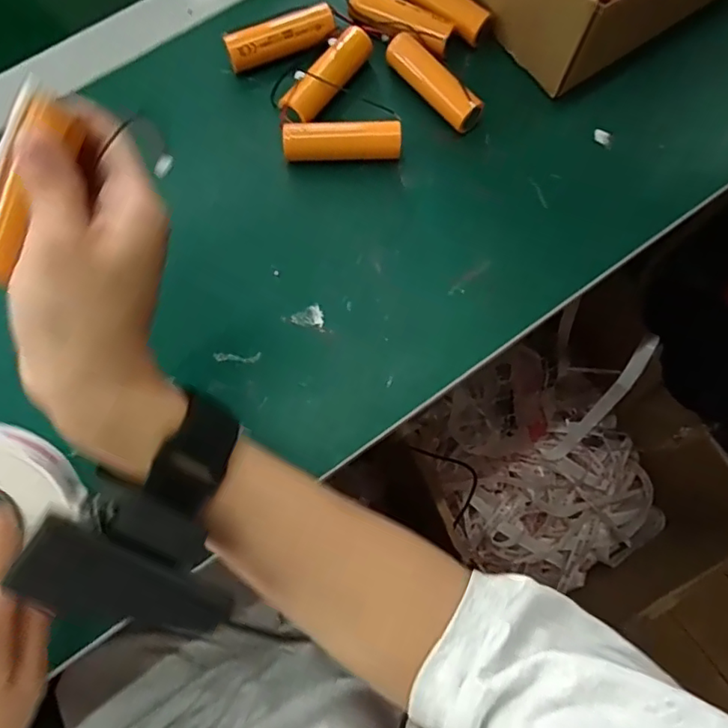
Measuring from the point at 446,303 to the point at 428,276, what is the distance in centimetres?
2.0

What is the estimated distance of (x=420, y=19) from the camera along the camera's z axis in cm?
35.7

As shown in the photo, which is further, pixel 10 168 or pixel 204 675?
pixel 204 675

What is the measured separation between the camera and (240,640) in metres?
0.42

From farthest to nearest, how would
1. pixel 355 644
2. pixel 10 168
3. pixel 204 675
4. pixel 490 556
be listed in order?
1. pixel 490 556
2. pixel 204 675
3. pixel 355 644
4. pixel 10 168

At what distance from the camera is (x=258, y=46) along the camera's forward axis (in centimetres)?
35.4

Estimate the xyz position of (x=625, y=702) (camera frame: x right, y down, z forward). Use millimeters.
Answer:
(96, 124, 204)

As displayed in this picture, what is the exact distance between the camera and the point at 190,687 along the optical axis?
394 mm

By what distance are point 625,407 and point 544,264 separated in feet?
2.02

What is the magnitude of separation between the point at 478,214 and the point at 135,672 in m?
0.41

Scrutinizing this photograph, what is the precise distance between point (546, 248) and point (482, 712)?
0.25m

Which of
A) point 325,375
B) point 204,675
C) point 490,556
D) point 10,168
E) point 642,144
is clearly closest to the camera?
point 10,168

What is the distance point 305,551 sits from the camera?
234mm

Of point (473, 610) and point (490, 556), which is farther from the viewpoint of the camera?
point (490, 556)

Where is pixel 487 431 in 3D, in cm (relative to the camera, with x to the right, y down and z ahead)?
(18.2, 9.9, 82.5)

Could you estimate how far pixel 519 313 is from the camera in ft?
1.08

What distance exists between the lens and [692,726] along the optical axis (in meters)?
0.20

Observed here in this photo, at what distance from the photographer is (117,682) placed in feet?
1.37

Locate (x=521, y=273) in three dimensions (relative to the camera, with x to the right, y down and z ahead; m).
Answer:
(0.095, -0.055, 0.336)

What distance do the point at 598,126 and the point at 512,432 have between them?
531 millimetres

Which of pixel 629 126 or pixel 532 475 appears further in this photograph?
pixel 532 475

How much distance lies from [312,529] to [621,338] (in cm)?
72.2

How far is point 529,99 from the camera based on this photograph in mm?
367
